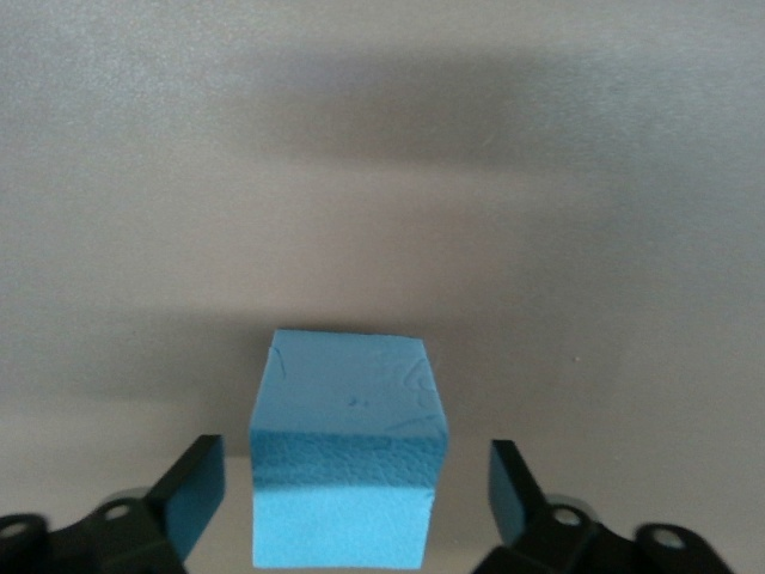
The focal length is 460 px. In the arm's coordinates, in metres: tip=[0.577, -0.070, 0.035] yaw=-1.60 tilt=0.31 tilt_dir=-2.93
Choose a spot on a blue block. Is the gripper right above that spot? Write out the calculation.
Blue block: pixel (349, 437)
Spot straight below the gripper: (357, 467)
Offset right in the picture: about -0.001 m
Offset up in the picture: about 0.034 m
Picture right, in the arm's axes = (cos(yaw), sin(yaw)) = (cos(-1.60), sin(-1.60)) = (-0.029, -1.000)
Picture up, in the arm's axes = (-sin(yaw), cos(yaw)) = (1.000, -0.029)
Move = offset right * picture right + offset up * picture up = -0.001 * (-0.029, -1.000) + 0.034 * (1.000, -0.029) = (0.034, 0.000) m
Goal = tip + move = (0.577, -0.070) + (0.034, 0.000) = (0.611, -0.070) m
Length of the move = sqrt(0.034^2 + 0.000^2) = 0.034 m
Lined up (within 0.02 m)? 0.034 >= 0.02, so no
